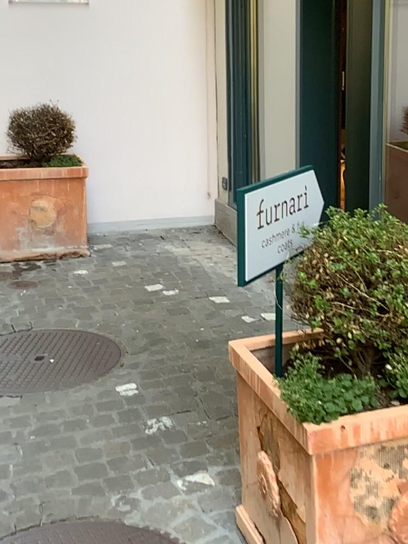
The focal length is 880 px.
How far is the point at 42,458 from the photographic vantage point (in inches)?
117

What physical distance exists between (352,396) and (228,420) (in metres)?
1.23

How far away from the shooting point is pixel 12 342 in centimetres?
397

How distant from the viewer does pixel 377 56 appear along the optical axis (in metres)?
3.49

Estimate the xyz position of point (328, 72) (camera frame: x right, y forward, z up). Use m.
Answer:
(0.63, 4.39, 1.00)

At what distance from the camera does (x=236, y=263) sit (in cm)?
207

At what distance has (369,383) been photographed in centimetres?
202

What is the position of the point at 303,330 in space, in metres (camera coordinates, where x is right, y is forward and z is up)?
(0.24, 2.17, -0.14)

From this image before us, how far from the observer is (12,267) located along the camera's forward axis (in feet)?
16.5

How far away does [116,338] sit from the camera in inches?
157

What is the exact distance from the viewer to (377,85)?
3.55 m

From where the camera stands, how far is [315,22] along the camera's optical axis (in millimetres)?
4376

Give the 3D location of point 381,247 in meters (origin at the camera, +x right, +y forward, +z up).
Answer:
(0.42, 2.07, 0.06)
